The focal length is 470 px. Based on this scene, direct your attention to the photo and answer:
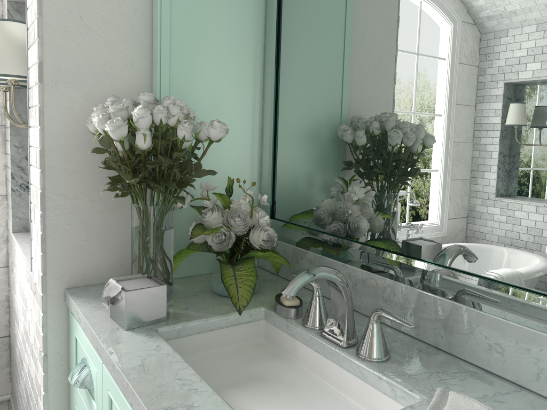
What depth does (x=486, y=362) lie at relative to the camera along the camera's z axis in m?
1.08

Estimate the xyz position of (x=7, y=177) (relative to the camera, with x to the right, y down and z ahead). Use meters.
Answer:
(-1.39, -0.04, 2.46)

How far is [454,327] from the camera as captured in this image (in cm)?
115

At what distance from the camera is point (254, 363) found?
4.33 feet

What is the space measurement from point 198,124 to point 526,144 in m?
0.97

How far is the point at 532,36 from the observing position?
3.25ft

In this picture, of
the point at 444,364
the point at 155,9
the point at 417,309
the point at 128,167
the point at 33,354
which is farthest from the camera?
the point at 33,354

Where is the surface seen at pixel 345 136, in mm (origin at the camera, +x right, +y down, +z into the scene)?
(224, -150, 1478)

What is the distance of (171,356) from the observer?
1.11 metres

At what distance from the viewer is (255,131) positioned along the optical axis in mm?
1840

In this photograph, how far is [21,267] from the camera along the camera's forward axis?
200 centimetres

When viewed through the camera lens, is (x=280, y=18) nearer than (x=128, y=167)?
No

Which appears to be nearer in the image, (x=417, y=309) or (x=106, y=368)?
(x=106, y=368)

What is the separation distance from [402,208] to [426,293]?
0.23 meters

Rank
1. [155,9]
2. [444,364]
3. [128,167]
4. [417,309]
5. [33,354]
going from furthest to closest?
[33,354] > [155,9] > [128,167] > [417,309] > [444,364]

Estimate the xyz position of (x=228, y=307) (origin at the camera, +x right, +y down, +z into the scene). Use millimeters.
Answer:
(-137, 373, 1439)

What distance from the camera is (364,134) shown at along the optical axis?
1407mm

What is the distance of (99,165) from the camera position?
1.58 metres

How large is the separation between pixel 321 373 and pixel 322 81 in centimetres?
90

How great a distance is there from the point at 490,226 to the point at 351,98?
1.88ft

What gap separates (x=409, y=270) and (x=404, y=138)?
358 mm

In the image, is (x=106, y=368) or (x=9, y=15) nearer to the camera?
(x=106, y=368)

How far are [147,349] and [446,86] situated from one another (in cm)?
97
